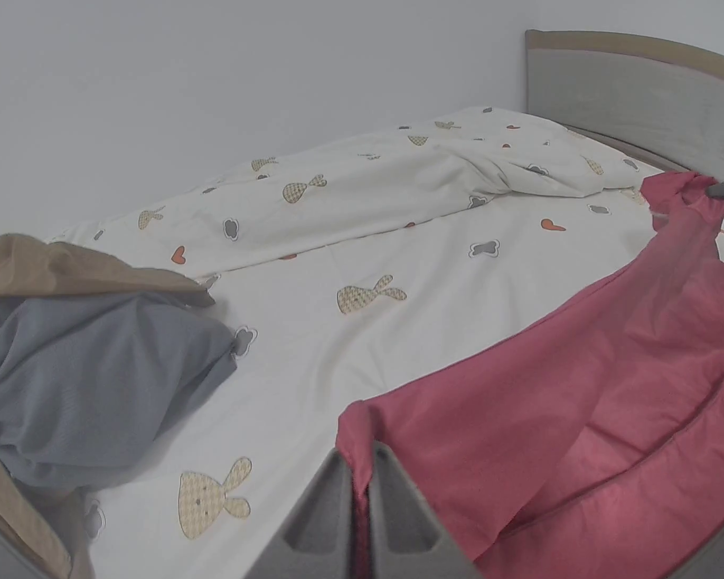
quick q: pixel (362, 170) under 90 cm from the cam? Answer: Yes.
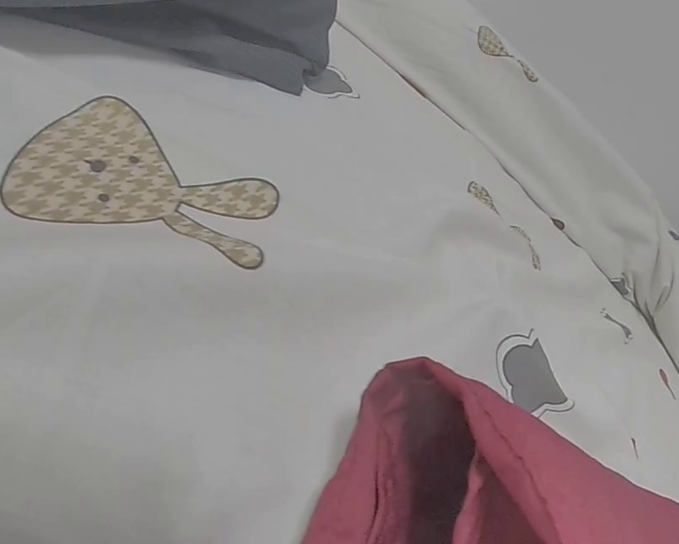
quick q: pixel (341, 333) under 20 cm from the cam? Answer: Yes.
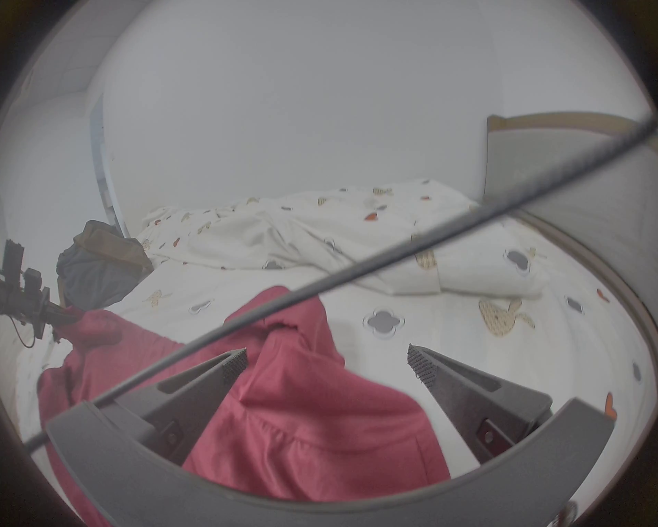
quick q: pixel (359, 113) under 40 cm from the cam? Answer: No.
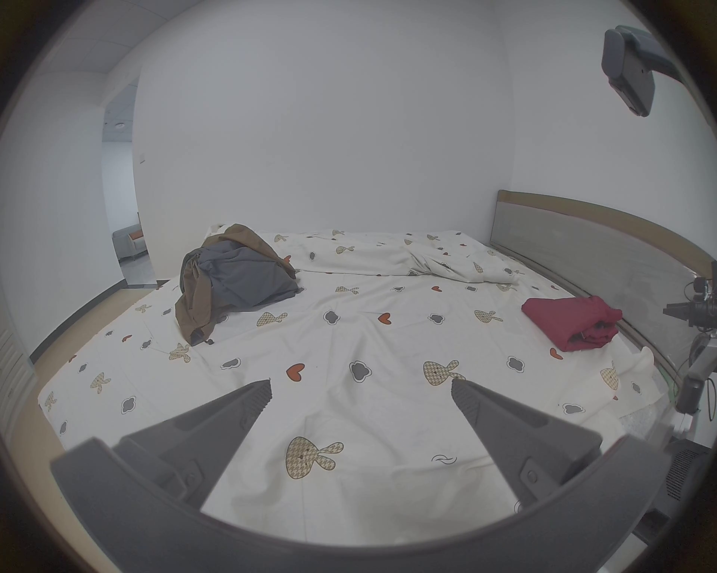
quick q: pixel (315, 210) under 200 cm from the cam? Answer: Yes.
